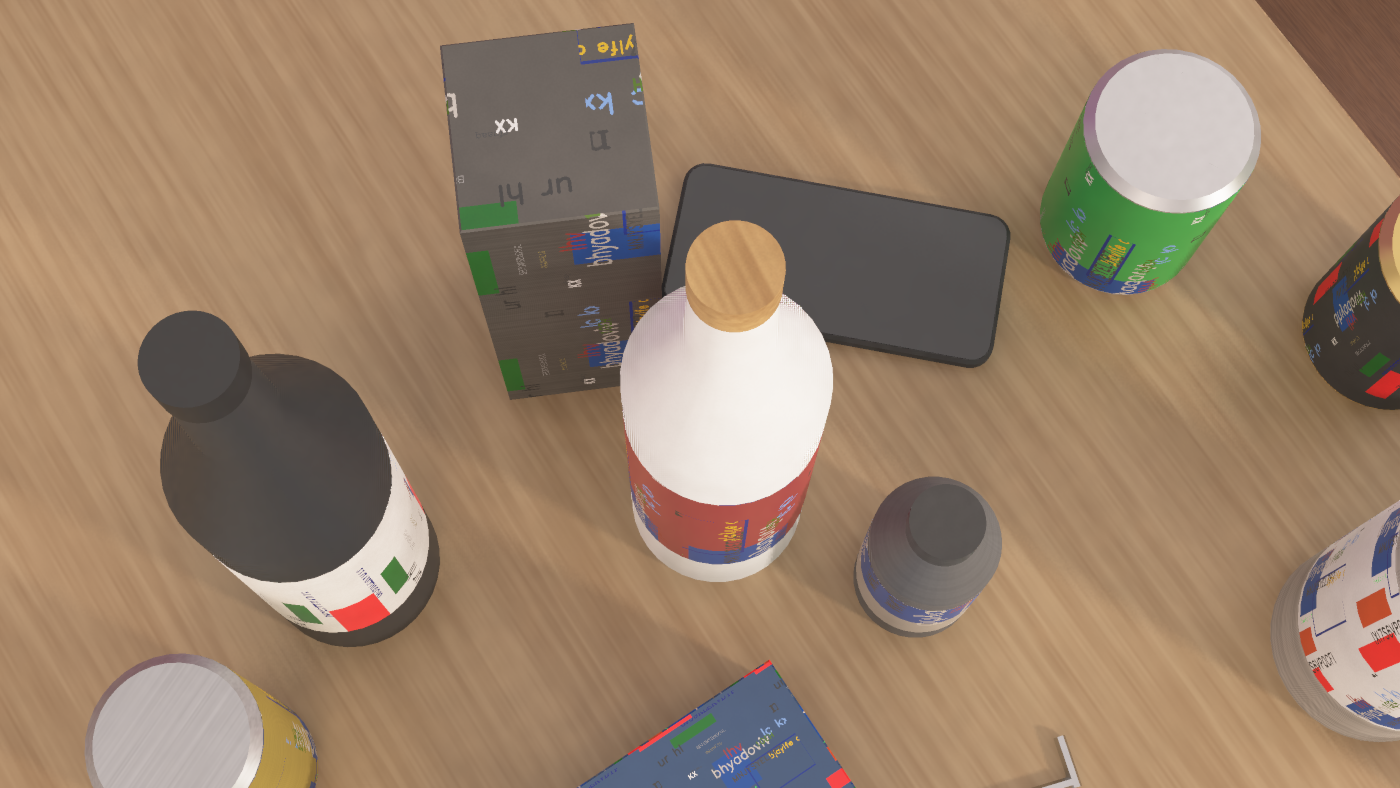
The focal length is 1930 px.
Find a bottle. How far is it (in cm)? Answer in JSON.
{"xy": [926, 556], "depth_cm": 74.9}
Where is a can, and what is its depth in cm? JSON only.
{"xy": [1148, 170], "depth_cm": 79.4}
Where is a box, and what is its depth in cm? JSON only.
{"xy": [555, 200], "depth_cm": 68.0}
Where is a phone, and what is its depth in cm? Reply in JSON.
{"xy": [863, 260], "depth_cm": 89.0}
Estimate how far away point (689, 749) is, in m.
0.781
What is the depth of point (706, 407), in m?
0.647
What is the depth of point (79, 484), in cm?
86.5
